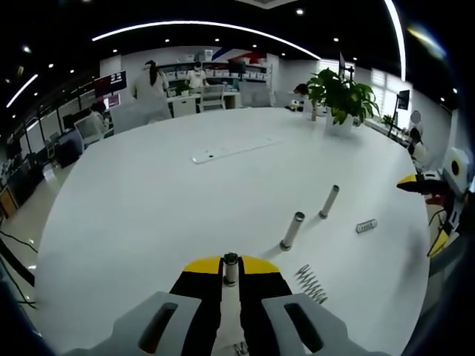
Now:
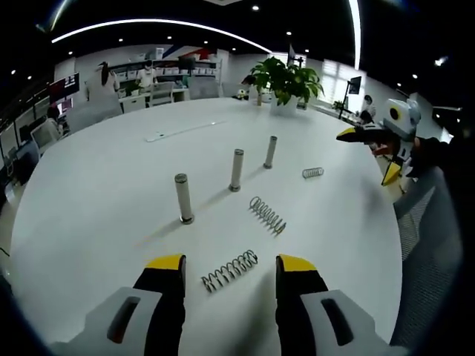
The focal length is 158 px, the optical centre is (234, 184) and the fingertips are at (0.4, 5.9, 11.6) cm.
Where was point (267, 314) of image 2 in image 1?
out of view
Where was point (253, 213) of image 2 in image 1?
[299, 280]
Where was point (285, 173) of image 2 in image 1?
[339, 225]
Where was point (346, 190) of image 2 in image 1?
[391, 245]
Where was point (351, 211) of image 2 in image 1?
[391, 275]
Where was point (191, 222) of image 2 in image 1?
[234, 285]
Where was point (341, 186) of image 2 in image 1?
[388, 241]
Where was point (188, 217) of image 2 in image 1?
[232, 280]
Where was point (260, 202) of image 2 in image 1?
[308, 272]
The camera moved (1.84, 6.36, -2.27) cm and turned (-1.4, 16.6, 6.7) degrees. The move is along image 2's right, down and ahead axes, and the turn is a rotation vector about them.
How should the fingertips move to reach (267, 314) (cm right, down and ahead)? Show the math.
Same point in image 1: out of view, so can't triangulate
Depth ≈ 9.3 cm
Right of the camera ≈ 2.7 cm
Down from the camera ≈ 10.5 cm
From the fingertips = (right, down, depth) - fingertips = (2.7, 10.5, 9.3) - (0.4, 5.9, 11.6) = (2.3, 4.6, -2.3) cm
Between the fingers? no
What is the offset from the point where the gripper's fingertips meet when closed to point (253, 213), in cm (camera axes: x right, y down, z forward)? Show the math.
Same point in image 1: (299, 280)
Lens distortion: too large to triangulate
Depth ≈ 18.5 cm
Right of the camera = (x - centre x) × depth / focal length = (253 - 234) × 18.5 / 158 = 2.2 cm
Down from the camera = (y - centre y) × depth / focal length = (213 - 184) × 18.5 / 158 = 3.4 cm
From the fingertips = (right, down, depth) - fingertips = (2.2, 3.4, 18.5) - (0.4, 5.9, 11.6) = (1.8, -2.5, 6.9) cm
Between the fingers? no
